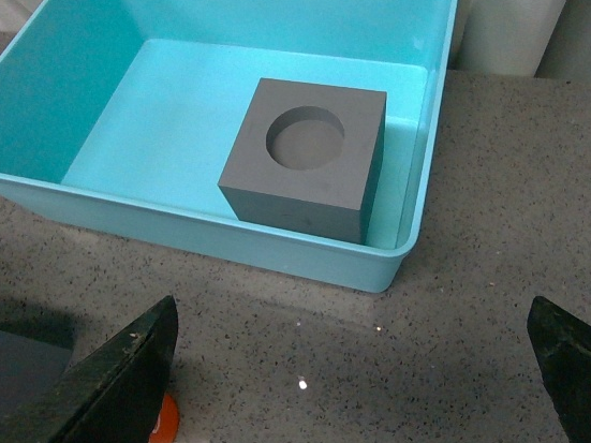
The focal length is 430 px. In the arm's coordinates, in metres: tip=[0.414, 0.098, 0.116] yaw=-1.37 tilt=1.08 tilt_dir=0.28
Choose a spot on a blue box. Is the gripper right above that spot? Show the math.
Blue box: at (287, 252)
Where the gripper would land: (364, 413)
Gap right in the image ~ -0.040 m
Gap up in the image ~ 0.081 m
Image right, in the arm's axes = (cos(yaw), sin(yaw)) = (cos(-1.37), sin(-1.37)) = (0.199, -0.980)
Image up, in the arm's axes = (-sin(yaw), cos(yaw)) = (0.980, 0.199)
Move = gap right * image right + gap up * image up = -0.040 * (0.199, -0.980) + 0.081 * (0.980, 0.199) = (0.071, 0.055) m
Goal = tip + move = (0.414, 0.098) + (0.071, 0.055) = (0.485, 0.153) m
Distance to move = sqrt(0.071**2 + 0.055**2) = 0.090 m
Lined up (within 0.02 m)? 0.090 >= 0.02, so no
